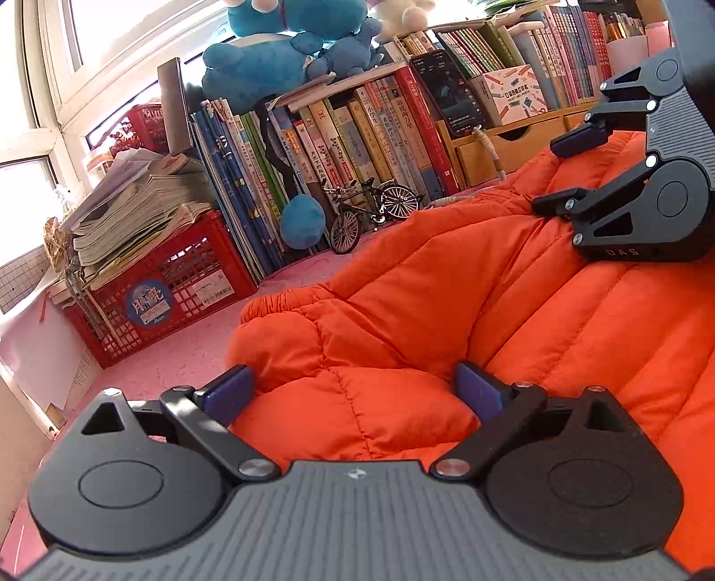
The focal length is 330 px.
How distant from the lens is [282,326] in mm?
156

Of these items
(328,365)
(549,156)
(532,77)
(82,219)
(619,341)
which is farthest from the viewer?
(532,77)

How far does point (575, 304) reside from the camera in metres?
0.12

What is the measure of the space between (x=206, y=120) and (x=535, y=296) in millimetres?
482

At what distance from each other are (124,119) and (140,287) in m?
0.28

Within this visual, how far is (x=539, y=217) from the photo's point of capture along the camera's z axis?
0.554ft

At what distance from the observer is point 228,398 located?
0.372 feet

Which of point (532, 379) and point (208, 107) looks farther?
point (208, 107)

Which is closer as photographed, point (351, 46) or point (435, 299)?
point (435, 299)

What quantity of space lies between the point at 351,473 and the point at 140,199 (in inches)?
18.38

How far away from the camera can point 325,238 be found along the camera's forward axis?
1.660 ft

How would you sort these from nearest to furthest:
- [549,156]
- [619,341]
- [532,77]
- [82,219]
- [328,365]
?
[619,341]
[328,365]
[549,156]
[82,219]
[532,77]

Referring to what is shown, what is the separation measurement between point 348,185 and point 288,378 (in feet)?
1.39

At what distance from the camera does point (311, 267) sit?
477 mm

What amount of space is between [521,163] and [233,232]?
479 millimetres

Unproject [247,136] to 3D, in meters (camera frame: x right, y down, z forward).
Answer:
(-0.164, -0.230, 0.445)

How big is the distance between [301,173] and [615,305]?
0.47 meters

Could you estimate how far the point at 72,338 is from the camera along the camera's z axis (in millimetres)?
445

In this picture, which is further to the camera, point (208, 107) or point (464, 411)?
point (208, 107)

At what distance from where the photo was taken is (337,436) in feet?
0.34

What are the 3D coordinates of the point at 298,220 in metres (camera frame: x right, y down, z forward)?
(-0.082, -0.097, 0.456)

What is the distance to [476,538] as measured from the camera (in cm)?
3.9

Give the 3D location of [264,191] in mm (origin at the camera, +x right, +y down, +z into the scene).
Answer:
(-138, -147, 473)
